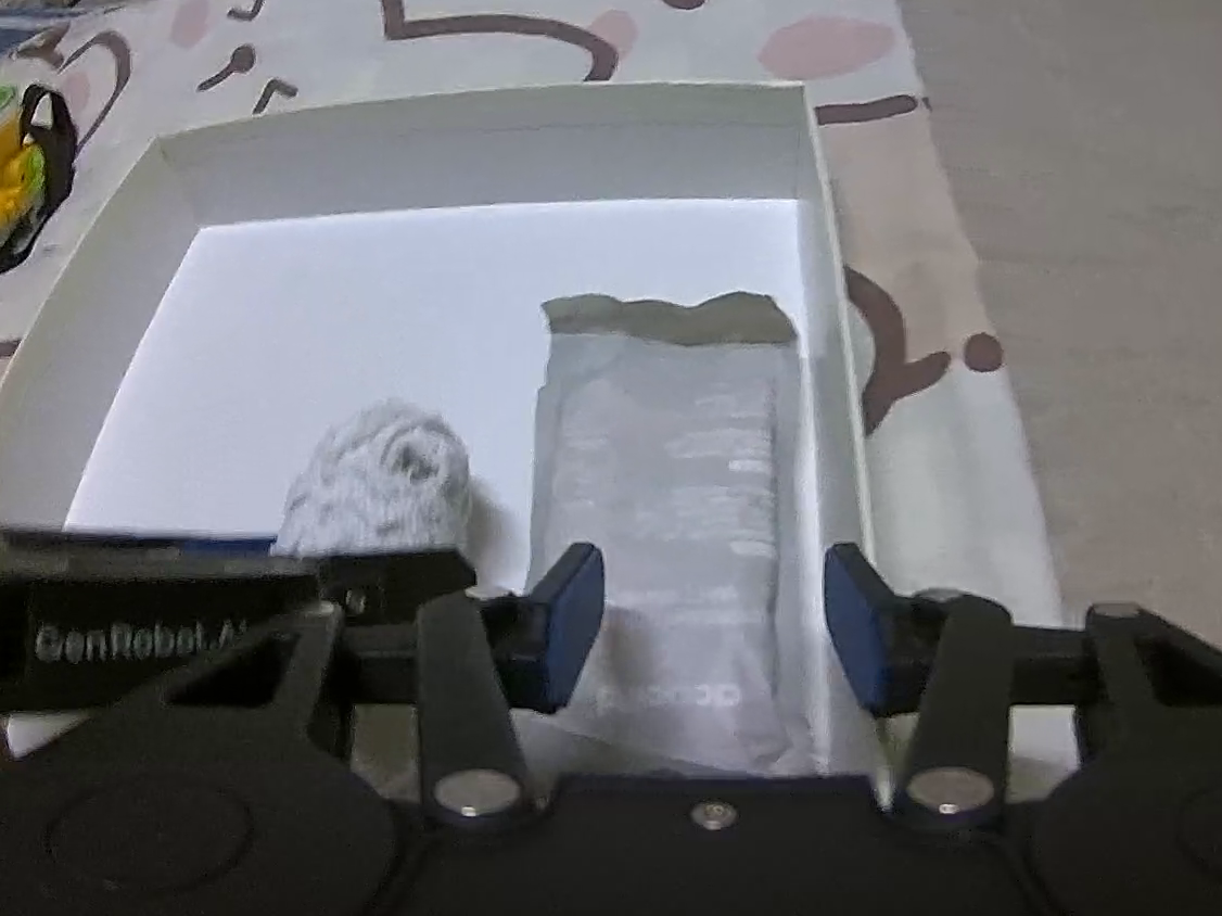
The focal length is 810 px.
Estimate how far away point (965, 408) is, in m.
0.217
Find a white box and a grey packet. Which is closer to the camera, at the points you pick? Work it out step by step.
White box: at (290, 270), depth ≈ 28.6 cm
Grey packet: at (663, 418), depth ≈ 22.1 cm
Depths: 22.1 < 28.6
Answer: grey packet
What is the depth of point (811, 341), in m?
0.249
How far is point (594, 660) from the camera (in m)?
0.178
